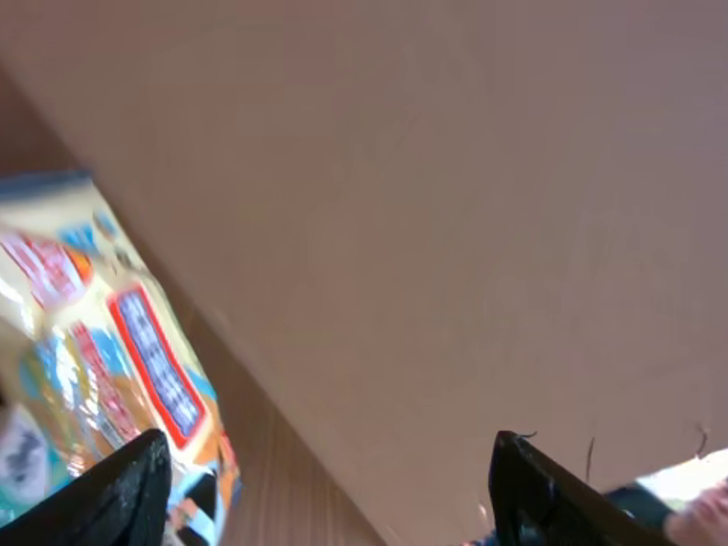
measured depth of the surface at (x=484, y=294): 413 millimeters
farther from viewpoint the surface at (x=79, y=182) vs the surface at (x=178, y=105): The surface at (x=178, y=105)
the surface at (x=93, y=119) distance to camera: 332 millimeters
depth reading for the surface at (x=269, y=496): 382 millimeters
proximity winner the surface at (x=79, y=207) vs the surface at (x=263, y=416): The surface at (x=79, y=207)
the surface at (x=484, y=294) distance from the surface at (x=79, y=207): 303 millimeters
